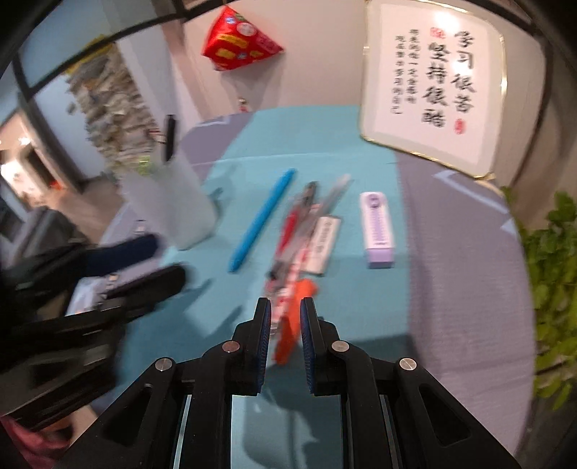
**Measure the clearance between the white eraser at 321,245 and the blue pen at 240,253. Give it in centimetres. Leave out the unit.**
5

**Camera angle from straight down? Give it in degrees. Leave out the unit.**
38

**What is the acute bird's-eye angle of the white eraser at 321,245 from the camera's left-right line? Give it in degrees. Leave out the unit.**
68

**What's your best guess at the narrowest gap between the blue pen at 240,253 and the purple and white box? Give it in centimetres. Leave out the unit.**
8

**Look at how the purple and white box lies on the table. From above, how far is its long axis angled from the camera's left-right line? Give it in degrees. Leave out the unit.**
83

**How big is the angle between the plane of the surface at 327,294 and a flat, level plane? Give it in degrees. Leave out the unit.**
0

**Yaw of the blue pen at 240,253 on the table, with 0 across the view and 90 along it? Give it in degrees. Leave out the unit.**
65

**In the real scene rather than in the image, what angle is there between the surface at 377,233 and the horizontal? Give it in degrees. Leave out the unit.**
2

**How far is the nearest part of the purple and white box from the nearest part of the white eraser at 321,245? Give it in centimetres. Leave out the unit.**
2

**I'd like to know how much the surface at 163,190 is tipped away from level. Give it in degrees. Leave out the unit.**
88

